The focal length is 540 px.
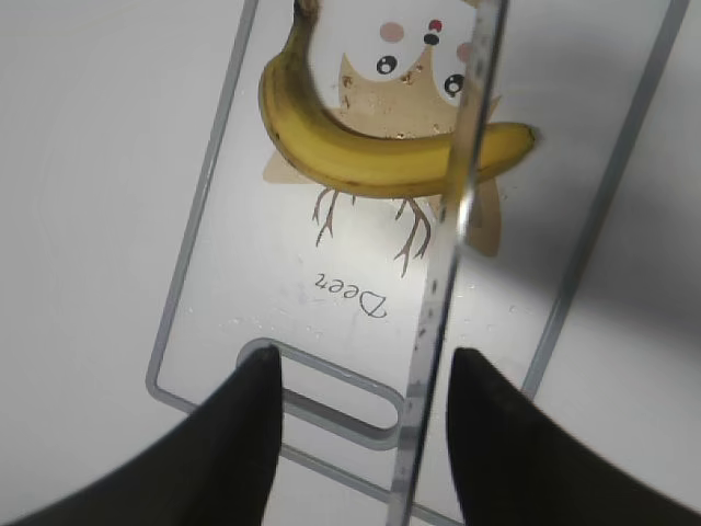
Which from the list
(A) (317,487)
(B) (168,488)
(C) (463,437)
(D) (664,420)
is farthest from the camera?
(A) (317,487)

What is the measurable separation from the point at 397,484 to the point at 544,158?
20.9 centimetres

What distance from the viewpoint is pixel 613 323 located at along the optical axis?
0.290 meters

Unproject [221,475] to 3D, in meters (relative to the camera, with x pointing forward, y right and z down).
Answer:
(0.075, -0.018, 0.032)

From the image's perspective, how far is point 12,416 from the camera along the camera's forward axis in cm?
39.7

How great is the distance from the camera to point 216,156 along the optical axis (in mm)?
328

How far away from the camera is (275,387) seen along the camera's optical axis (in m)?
0.110

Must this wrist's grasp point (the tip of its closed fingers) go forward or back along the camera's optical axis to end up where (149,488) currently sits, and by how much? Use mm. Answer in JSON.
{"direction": "back", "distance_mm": 52}

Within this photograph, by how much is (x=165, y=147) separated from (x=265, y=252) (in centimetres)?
9.3

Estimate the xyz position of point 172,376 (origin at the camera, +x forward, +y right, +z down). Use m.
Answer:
(0.354, -0.118, 0.085)

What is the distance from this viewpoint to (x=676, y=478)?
0.292 metres

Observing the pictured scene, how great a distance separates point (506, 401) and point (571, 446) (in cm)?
1.4

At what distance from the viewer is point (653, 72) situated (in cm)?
27.0

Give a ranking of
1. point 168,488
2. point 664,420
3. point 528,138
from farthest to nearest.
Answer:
point 664,420
point 528,138
point 168,488

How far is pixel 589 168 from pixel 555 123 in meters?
0.029

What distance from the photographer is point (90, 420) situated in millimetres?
380

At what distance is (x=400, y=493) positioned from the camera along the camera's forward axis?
0.327 meters

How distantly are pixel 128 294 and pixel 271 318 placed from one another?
10.3 centimetres

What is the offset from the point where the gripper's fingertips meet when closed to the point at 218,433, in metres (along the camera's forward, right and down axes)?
(-0.037, -0.023, -0.004)

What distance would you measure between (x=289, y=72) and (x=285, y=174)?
0.058 m

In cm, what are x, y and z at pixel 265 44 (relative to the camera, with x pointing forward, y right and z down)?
(31.4, -5.1, -11.7)

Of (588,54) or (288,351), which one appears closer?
(588,54)

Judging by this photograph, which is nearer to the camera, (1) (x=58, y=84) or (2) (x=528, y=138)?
(2) (x=528, y=138)

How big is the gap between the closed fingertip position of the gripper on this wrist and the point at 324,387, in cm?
22.0

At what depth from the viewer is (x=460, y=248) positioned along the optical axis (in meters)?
0.299

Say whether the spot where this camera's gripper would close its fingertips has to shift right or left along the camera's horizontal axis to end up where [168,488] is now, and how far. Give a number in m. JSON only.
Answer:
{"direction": "left", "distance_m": 0.026}

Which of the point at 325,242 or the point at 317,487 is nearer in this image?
the point at 325,242
